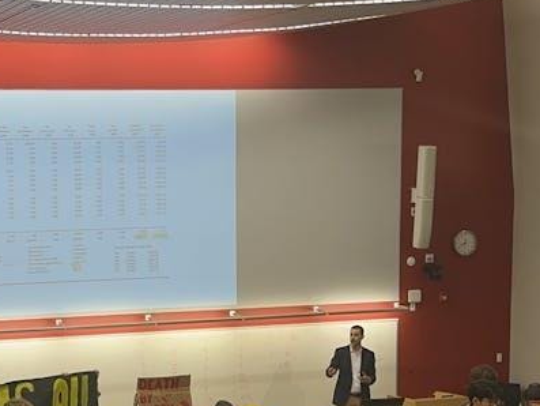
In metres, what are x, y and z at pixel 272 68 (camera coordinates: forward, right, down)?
(13.10, 0.02, -1.51)

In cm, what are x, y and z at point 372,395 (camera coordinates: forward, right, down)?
(1342, 119, 225)

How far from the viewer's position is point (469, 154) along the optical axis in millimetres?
14359

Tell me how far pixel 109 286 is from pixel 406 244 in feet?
12.2

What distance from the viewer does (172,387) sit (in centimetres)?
782

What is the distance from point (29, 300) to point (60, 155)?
62.1 inches

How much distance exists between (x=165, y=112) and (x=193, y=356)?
2719 millimetres

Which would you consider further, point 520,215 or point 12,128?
point 520,215

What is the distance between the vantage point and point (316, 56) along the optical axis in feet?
43.7

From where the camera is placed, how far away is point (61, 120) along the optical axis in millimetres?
12077

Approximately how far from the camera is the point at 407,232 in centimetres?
1382

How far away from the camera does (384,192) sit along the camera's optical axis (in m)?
13.6

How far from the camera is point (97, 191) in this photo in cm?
1223

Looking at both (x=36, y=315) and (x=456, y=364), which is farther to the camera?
(x=456, y=364)

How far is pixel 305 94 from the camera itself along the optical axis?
13.2m

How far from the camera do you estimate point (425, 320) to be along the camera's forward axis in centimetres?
1404

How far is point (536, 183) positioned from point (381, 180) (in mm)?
2041

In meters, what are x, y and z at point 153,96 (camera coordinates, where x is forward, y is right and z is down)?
(12.54, -1.29, -1.17)

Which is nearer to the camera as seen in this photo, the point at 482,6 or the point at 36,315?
the point at 36,315

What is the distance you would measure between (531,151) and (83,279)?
5.77 meters

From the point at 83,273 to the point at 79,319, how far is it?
1.65ft
